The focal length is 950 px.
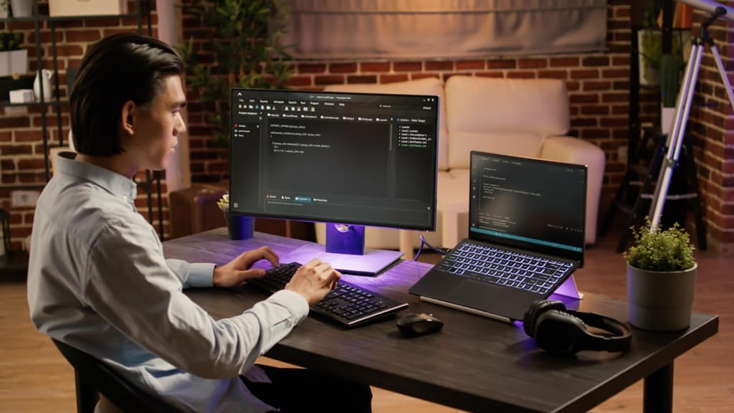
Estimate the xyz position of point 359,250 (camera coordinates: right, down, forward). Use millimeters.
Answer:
(-21, 122, 2617)

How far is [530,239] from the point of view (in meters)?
2.28

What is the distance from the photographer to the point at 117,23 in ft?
16.6

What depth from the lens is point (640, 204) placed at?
512 centimetres

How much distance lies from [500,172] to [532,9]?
368 centimetres

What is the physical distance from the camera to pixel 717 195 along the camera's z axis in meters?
5.15

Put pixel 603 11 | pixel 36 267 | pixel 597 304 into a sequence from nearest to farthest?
pixel 36 267 < pixel 597 304 < pixel 603 11

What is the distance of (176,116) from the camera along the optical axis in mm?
1907

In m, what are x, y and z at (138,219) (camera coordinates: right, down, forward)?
(-0.42, 0.02, 1.74)

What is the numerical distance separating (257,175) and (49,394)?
1495mm

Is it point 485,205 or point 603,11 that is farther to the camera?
point 603,11

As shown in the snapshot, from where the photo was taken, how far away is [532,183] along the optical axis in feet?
7.45

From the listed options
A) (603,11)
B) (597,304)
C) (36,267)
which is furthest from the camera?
(603,11)

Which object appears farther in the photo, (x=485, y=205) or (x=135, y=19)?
(x=135, y=19)

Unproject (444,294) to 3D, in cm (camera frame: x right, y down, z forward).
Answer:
(18, 21, 221)

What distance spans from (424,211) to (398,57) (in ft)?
11.4

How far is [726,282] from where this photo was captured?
15.2 feet

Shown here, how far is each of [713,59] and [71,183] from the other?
13.8ft

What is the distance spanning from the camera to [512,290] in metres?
2.17

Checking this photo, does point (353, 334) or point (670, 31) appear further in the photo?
point (670, 31)

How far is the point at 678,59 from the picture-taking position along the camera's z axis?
5.21 m

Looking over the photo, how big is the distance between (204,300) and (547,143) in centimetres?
349

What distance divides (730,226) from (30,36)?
12.8 feet
